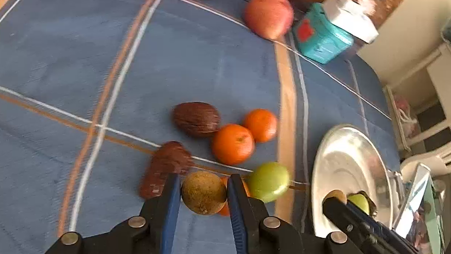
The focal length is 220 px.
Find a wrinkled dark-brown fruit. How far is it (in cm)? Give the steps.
Location: (198, 119)
Edge pixels: (172, 119), (219, 119)
Size in the image = 219 - 172 = 47 px
True size ≈ 4.2 cm
Depth = focal length · true size / size in the image = 220 · 4.2 / 47 = 19.7 cm
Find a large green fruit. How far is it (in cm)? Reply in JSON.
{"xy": [269, 180], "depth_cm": 18.9}
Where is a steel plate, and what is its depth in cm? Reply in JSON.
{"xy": [348, 162], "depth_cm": 28.9}
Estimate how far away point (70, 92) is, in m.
0.184
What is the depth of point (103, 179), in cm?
16.8
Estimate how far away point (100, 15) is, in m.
0.230
